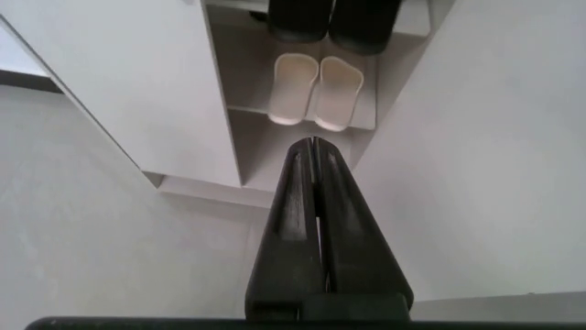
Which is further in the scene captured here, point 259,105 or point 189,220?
point 189,220

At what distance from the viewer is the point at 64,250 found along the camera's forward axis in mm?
870

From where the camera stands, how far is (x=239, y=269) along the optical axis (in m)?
0.859

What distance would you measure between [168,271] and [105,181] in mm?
375

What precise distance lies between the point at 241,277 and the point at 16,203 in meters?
0.749

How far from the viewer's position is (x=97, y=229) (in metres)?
0.897

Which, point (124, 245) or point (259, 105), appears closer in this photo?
point (259, 105)

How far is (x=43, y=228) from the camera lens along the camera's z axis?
896 millimetres

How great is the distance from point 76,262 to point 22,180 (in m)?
0.360

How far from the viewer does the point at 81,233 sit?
2.921 ft

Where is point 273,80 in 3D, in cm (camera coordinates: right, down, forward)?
(-3.9, -18.0, 64.4)

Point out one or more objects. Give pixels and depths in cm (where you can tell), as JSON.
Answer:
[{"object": "cream slippers", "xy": [338, 93], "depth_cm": 62.8}, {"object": "black slippers", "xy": [334, 18]}]

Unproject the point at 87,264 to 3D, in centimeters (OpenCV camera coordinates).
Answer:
(-58.8, 29.0, 85.5)

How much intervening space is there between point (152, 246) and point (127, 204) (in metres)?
0.164

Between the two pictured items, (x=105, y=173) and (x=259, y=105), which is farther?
(x=105, y=173)

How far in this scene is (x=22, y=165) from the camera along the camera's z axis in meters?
0.987

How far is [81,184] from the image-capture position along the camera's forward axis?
0.961m

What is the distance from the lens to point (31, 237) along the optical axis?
883mm
